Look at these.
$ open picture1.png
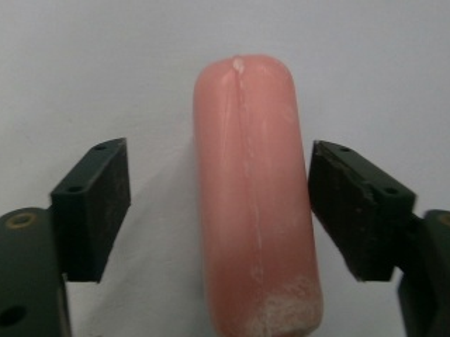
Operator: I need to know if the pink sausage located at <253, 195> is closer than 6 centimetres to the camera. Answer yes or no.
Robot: no
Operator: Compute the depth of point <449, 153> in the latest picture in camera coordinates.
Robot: Depth: 14.4 centimetres.
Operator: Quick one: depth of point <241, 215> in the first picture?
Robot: It's about 7.6 centimetres away.
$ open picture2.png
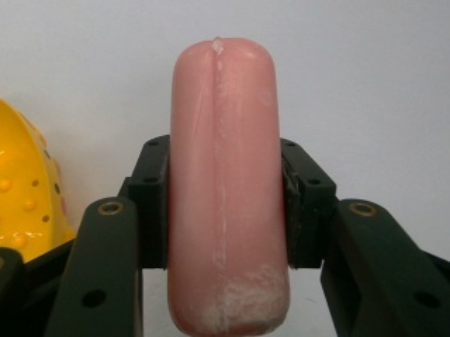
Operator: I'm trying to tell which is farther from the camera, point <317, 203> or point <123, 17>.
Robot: Point <123, 17> is deeper.
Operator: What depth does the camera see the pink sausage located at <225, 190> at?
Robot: 7.8 centimetres.
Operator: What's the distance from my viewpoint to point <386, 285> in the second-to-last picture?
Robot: 13.0 centimetres, roughly.
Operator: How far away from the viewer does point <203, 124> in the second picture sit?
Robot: The camera is 8.1 centimetres from point <203, 124> in the second picture.
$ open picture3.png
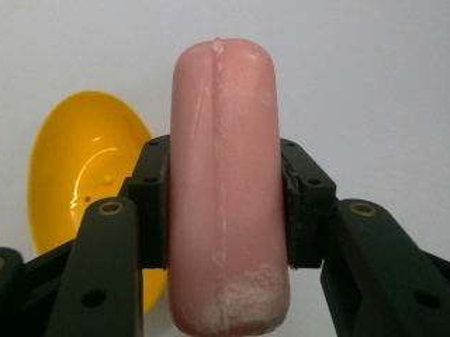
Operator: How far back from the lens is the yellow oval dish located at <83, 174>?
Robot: About 18.3 centimetres.
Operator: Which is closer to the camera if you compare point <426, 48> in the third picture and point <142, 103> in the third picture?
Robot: Point <142, 103> in the third picture, by the look of it.
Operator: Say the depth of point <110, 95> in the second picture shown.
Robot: Close to 22.4 centimetres.
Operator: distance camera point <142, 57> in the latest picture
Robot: Approximately 25.4 centimetres.
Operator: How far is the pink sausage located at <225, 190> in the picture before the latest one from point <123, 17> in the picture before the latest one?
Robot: Estimated: 23.9 centimetres.
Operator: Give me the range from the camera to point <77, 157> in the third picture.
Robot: About 18.0 centimetres from the camera.
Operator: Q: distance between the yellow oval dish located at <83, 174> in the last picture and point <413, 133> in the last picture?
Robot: roughly 24.2 centimetres
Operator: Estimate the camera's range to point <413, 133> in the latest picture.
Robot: The depth is 24.6 centimetres.
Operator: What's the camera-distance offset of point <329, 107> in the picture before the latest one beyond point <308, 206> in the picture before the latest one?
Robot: Roughly 15.3 centimetres.
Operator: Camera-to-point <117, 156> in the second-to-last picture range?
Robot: Approximately 20.6 centimetres.
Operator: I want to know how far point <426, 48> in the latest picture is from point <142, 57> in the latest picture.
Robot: I'd say 24.7 centimetres.
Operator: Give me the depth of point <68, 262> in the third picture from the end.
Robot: Roughly 7.3 centimetres.
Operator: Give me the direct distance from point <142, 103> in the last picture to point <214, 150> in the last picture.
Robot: About 17.5 centimetres, straight-line.
